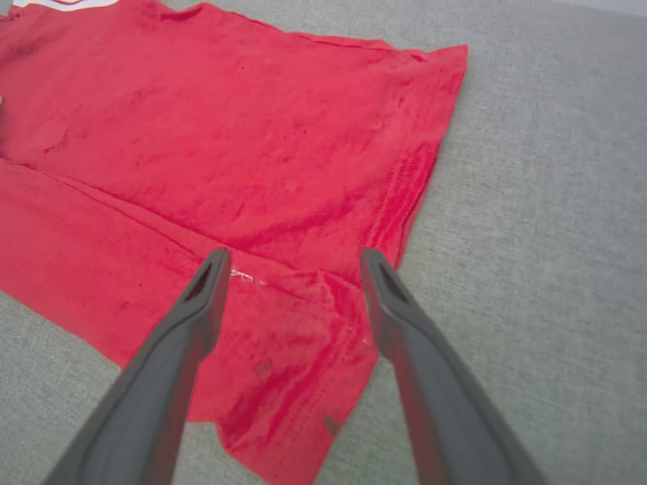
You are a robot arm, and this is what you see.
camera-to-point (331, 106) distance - 20.7 cm.
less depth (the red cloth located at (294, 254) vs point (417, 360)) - Point (417, 360).
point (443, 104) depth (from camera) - 20.1 cm.
